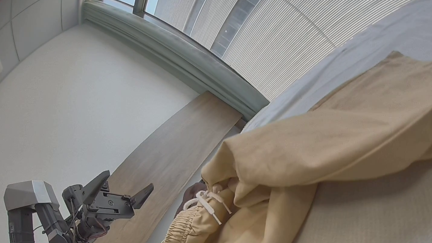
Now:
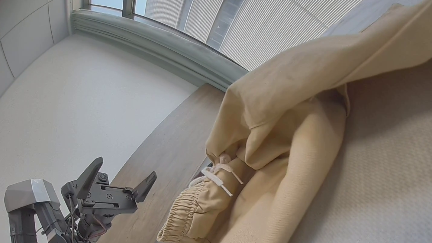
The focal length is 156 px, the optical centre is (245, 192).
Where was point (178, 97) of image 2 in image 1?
[178, 102]
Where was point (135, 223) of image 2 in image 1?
[126, 225]
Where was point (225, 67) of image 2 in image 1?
[227, 77]
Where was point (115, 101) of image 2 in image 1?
[116, 99]
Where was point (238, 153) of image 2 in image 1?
[229, 185]
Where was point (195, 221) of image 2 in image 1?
[188, 242]
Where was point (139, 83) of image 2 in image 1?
[141, 84]
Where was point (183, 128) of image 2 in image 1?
[180, 134]
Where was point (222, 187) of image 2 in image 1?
[213, 215]
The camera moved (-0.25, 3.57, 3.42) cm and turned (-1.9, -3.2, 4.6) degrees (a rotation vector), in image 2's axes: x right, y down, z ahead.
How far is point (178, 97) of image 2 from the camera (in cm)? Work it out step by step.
Same point in image 1: (178, 102)
Lens distortion: too large to triangulate
Estimated depth ≈ 108.3 cm
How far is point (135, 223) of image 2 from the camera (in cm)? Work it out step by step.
Same point in image 1: (126, 225)
Lens distortion: too large to triangulate
Estimated depth ≈ 71.5 cm
